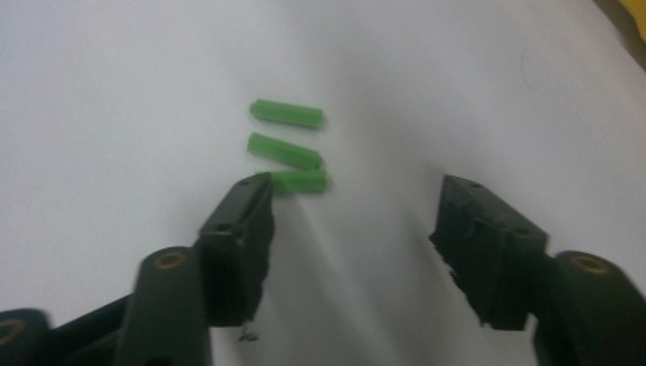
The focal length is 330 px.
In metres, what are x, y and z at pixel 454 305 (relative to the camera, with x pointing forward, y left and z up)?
(0.109, -0.044, -0.041)

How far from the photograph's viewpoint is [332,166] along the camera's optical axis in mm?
116

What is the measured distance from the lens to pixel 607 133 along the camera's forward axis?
0.440ft

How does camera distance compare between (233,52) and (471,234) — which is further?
(233,52)

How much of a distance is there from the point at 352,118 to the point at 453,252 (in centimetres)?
6.0

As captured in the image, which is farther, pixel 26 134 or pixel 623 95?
pixel 623 95

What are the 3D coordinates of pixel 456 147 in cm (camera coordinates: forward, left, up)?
(12.4, -5.0, 1.3)

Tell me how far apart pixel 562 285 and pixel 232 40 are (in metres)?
0.12

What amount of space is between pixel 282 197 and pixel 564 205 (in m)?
0.10

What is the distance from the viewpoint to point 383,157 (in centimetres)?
11.9

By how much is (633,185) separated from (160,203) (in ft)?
0.58

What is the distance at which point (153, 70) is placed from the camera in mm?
116

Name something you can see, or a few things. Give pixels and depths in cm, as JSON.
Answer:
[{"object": "green pegs", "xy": [287, 148], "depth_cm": 11.2}]

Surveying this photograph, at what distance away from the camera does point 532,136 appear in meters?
0.13

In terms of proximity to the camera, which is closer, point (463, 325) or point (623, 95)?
point (463, 325)

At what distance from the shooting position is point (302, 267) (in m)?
0.11

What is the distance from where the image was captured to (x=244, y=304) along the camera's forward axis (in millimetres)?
68

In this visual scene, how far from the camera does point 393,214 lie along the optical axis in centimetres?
11.4
